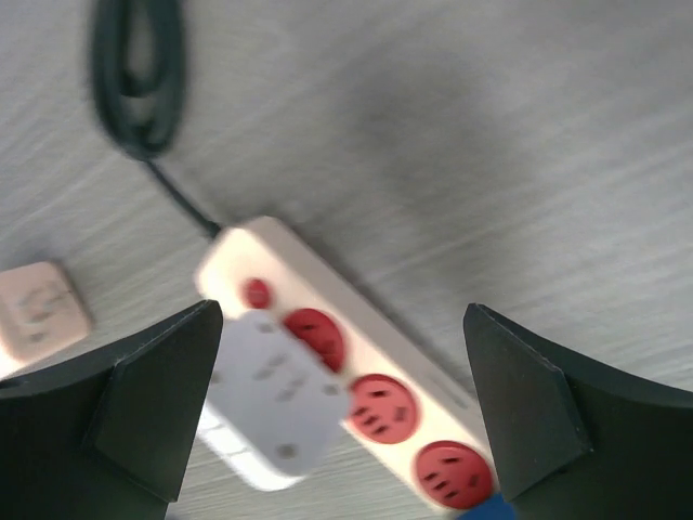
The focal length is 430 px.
Query: Is 'go right' good advice for getting the gripper to the plug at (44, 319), judging by the camera view?
Result: No
Query: If I add a logo on one half, which half keeps it off the plug, right or left?
Result: Right
Query: With y measured upward from the image's bottom edge, which of the plug or the white adapter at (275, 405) comes first when sorting by y ascending?
Result: The white adapter
Query: Pushing a blind up over this picture from the bottom, which disappears first: the white adapter or the plug?
Result: The white adapter
